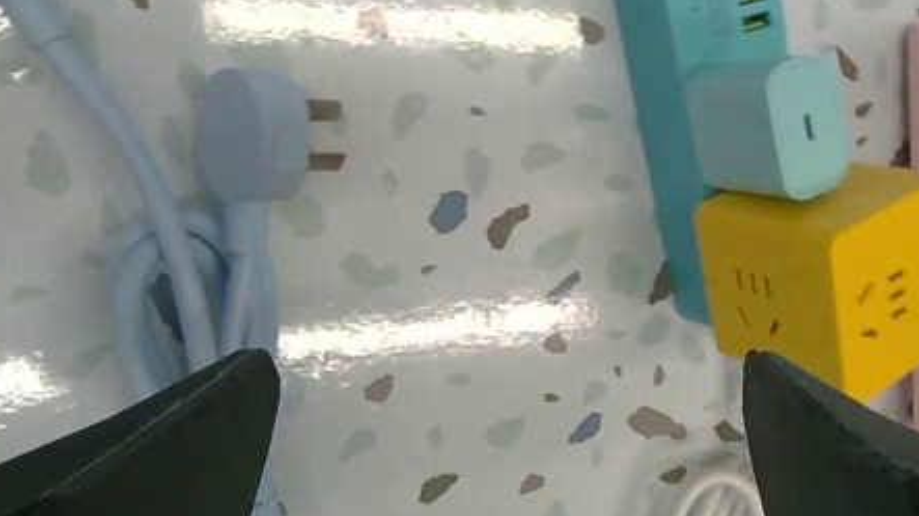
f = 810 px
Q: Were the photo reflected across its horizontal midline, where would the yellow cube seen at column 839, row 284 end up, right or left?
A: right
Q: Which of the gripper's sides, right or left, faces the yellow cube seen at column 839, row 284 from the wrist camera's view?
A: right
